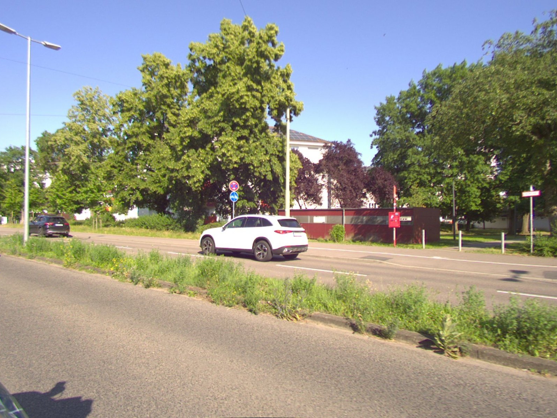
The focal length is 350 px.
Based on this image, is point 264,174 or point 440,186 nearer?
point 264,174

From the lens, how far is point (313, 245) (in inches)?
456

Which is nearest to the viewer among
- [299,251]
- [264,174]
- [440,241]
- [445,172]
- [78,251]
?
[78,251]

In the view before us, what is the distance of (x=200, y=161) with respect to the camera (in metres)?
25.1

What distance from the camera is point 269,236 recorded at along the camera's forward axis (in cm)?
1197

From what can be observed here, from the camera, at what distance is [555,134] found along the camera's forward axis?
17.0 metres

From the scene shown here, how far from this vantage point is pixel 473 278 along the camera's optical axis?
31.3 feet

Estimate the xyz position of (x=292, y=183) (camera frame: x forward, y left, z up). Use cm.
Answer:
(2688, -107, 190)

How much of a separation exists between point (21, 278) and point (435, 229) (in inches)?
917

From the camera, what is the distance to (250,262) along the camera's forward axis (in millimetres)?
11723

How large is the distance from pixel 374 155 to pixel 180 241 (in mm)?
54015

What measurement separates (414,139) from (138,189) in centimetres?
4138

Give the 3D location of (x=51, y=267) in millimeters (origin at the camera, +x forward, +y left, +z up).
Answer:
(9360, 6303, -1580)

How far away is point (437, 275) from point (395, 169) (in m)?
56.5

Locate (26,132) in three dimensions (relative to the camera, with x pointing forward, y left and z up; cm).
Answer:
(1402, 1052, 308)

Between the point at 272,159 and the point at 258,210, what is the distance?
396 inches

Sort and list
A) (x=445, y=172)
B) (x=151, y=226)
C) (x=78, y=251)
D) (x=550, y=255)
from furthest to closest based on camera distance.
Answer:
1. (x=445, y=172)
2. (x=151, y=226)
3. (x=550, y=255)
4. (x=78, y=251)

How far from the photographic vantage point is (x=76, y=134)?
142ft

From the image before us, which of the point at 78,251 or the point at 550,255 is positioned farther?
the point at 550,255

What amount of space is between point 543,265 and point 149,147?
1290 inches

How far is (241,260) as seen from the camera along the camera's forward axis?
12530 mm

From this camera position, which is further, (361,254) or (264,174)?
(264,174)

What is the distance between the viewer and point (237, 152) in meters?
25.2
